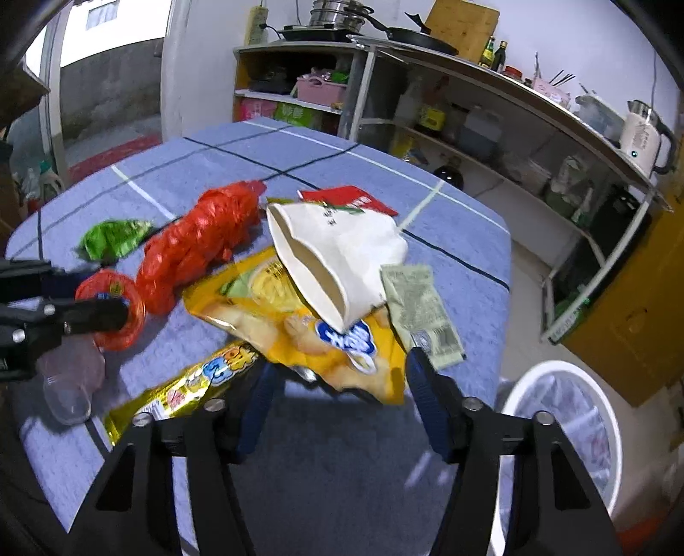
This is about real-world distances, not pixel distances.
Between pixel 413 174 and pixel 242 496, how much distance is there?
0.442m

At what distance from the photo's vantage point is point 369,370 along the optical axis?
5.29 inches

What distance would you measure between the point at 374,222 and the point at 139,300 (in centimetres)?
16.0

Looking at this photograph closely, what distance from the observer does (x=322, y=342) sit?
130 mm

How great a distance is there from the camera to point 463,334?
18.6 centimetres

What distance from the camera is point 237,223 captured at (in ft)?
0.585

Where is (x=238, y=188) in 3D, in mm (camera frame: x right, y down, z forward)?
(-78, -76, 180)

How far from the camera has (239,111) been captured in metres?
1.072

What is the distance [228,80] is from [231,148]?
3.380 feet

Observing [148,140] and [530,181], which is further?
[148,140]

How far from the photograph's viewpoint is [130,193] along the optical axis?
232mm

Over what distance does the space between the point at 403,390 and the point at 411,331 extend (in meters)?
0.041

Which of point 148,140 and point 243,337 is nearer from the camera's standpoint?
point 243,337

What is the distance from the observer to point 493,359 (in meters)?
0.173

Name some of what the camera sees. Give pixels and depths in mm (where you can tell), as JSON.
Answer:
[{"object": "white paper cup", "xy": [337, 261], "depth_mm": 157}, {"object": "white bin", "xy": [568, 411]}, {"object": "yellow bag", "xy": [299, 325], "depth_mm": 131}]

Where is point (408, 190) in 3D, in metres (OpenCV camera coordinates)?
(0.095, -0.135, 0.343)

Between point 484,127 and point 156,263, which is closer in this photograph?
point 156,263

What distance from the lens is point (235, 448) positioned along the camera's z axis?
0.196ft
